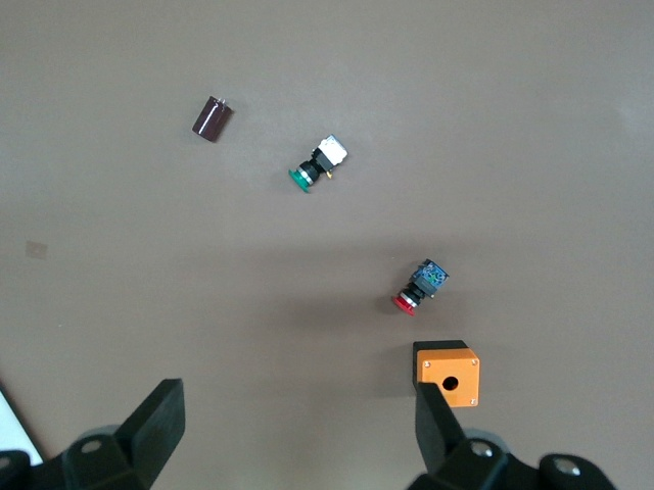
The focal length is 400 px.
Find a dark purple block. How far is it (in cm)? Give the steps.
Position in the image: (215, 116)
Edges: (202, 137), (223, 99)
Size in pixels = sqrt((223 - 202)^2 + (137 - 99)^2) = 43 px
True size: about 5.5 cm
Distance from the camera = focal length * true size / size in pixels = 400 * 5.5 / 43 = 51.2 cm
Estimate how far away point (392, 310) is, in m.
0.58
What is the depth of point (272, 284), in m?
0.57
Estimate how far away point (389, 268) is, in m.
0.57
